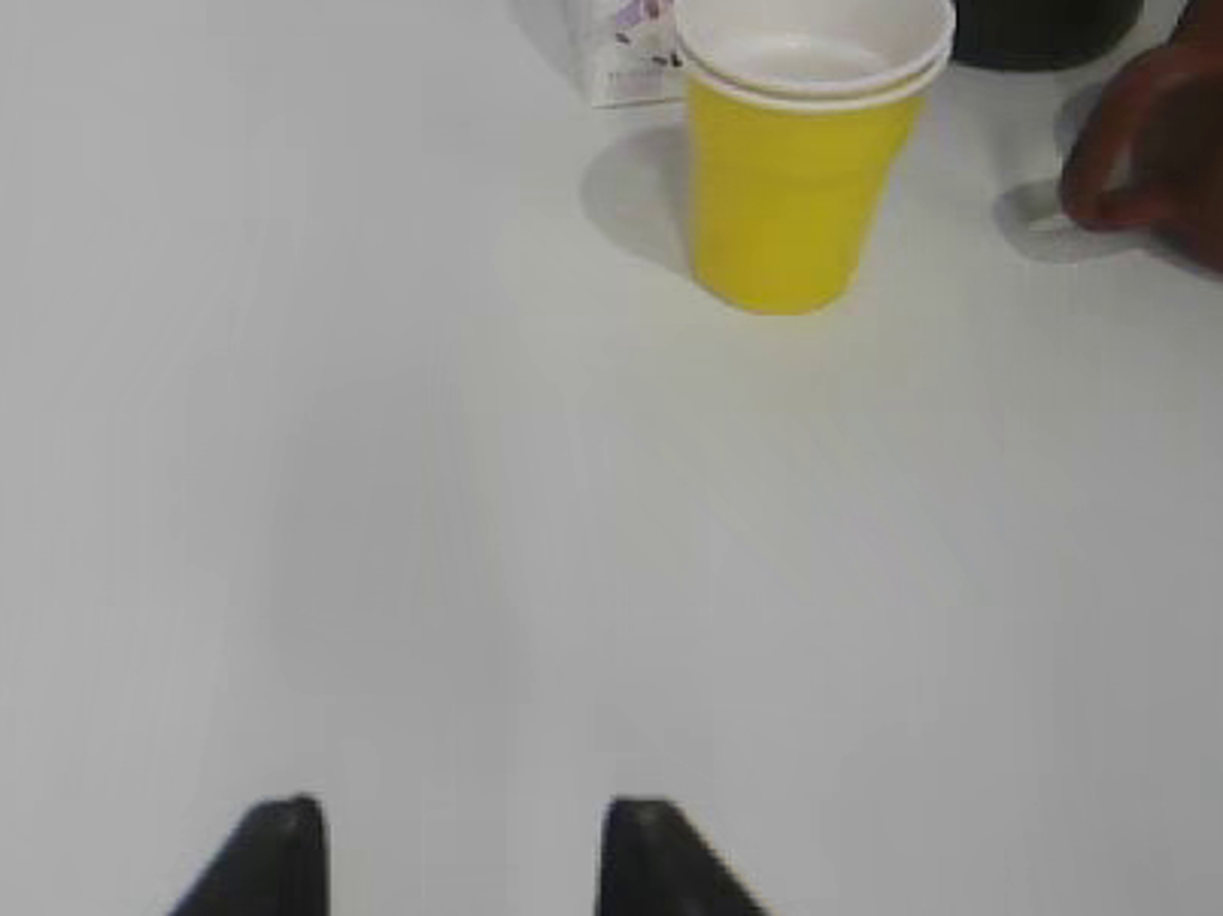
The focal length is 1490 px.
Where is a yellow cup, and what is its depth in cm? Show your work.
Position in the image: (817, 43)
Endpoints: (690, 127), (911, 127)
Apparent span = 911 - 690 = 221 px
Physical span ≈ 5.7 cm
Depth = focal length * physical span / apparent span = 1490 * 5.7 / 221 = 38.4 cm
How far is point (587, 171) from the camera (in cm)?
49.0
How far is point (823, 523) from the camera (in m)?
0.38
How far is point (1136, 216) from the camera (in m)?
0.43
